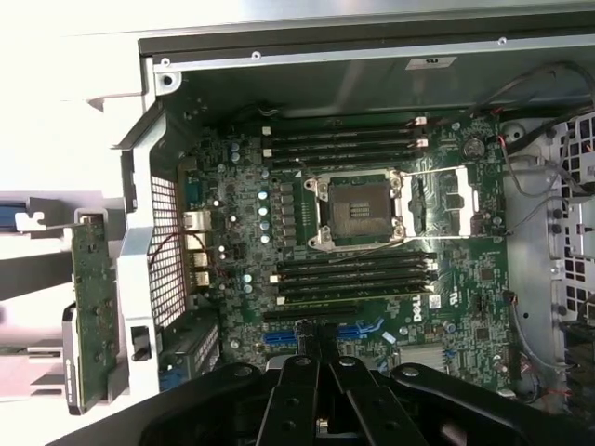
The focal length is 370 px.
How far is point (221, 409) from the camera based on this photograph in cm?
9.3

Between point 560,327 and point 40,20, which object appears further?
point 560,327

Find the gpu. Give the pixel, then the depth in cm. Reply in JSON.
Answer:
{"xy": [93, 301], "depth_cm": 30.7}

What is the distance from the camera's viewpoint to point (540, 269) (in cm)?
36.6

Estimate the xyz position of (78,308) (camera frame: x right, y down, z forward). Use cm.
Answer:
(-17.3, 6.5, 28.7)

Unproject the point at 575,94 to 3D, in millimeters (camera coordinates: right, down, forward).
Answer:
(238, -114, 309)

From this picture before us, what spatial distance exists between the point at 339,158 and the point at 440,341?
0.204 metres

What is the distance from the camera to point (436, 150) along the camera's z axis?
0.351 meters

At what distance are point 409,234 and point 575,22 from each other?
0.191m

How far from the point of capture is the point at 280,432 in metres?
0.073

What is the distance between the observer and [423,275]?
0.348m

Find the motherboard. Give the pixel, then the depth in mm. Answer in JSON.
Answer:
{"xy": [446, 307], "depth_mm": 356}

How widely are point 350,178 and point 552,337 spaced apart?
0.871 ft

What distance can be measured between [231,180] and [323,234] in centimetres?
10.1

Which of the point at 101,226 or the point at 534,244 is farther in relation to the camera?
the point at 534,244

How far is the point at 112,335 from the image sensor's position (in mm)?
343

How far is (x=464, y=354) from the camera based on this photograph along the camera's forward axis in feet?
1.174

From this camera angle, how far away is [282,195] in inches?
13.70

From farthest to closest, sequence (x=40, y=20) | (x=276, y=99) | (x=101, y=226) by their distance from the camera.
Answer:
(x=101, y=226), (x=276, y=99), (x=40, y=20)
